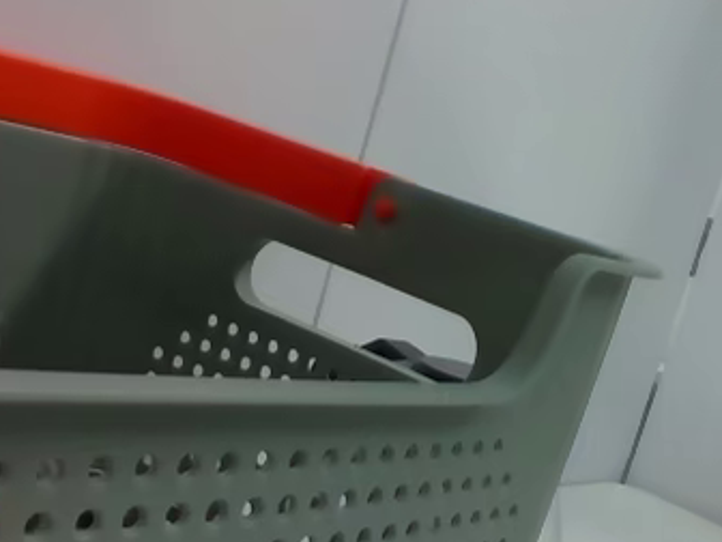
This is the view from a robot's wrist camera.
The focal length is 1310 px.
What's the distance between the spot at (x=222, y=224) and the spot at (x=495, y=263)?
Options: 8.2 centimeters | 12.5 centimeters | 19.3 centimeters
12.5 centimeters
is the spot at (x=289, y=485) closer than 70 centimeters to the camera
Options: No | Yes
Yes
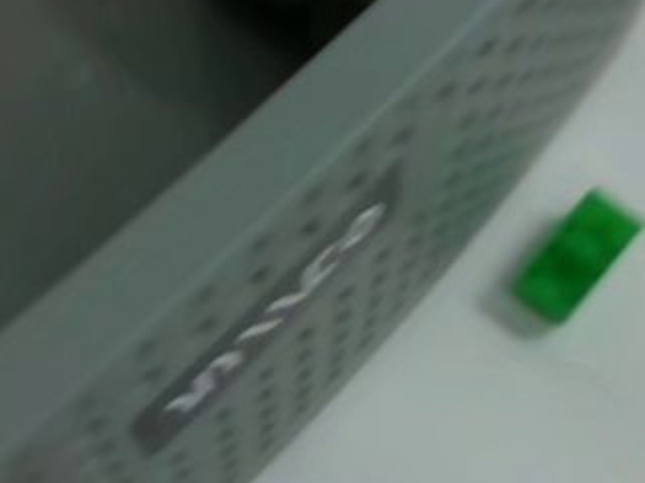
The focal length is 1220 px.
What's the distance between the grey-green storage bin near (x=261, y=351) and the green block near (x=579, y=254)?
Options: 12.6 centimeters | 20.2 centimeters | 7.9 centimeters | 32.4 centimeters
12.6 centimeters
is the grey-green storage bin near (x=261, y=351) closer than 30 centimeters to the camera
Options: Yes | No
Yes
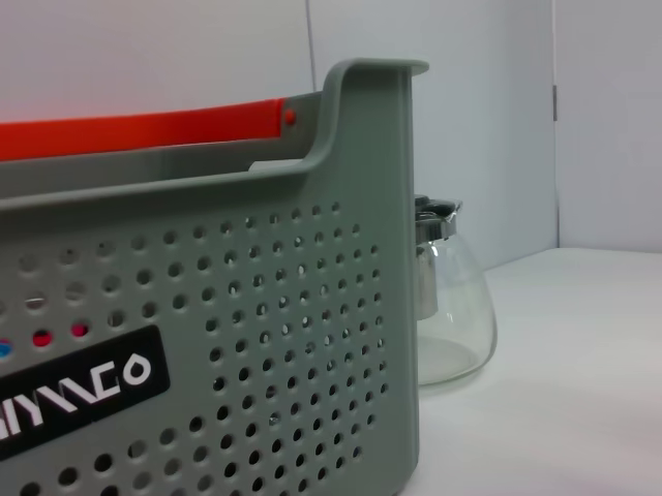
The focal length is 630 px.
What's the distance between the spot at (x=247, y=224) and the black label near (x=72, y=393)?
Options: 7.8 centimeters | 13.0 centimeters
7.8 centimeters
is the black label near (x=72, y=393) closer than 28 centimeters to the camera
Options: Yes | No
Yes
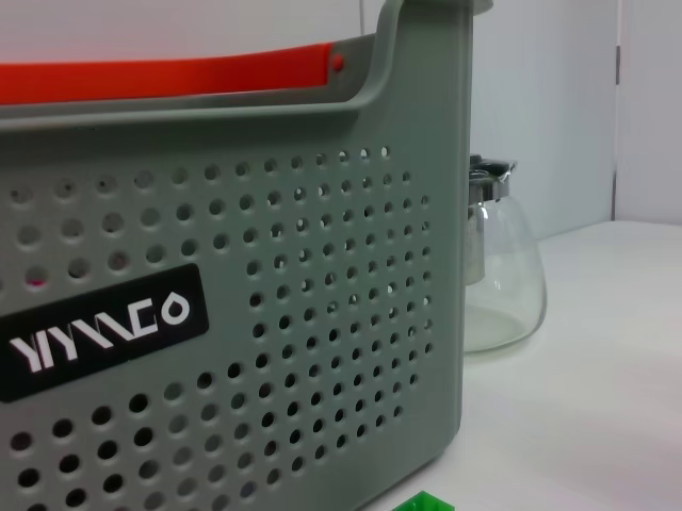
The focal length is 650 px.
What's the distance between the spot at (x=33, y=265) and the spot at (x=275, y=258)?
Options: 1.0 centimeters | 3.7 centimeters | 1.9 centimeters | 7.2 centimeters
7.2 centimeters
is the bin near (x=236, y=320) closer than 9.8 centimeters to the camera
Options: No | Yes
No
